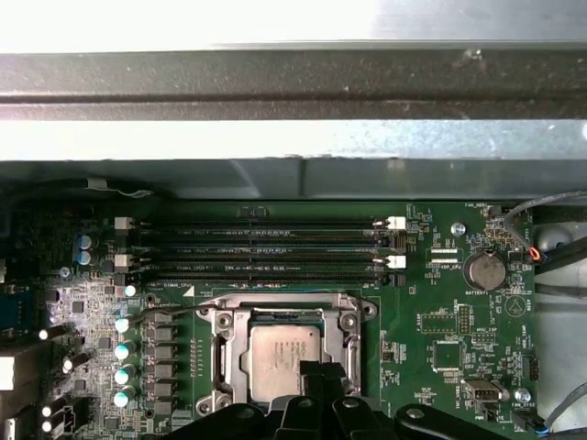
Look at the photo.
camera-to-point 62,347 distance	0.210 m.
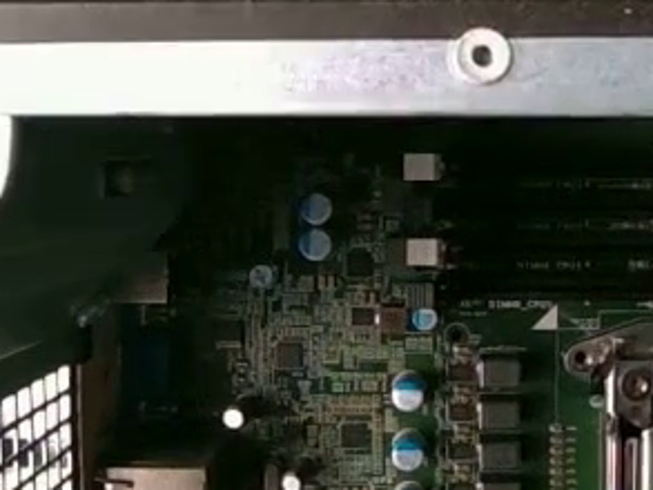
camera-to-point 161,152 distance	0.167 m.
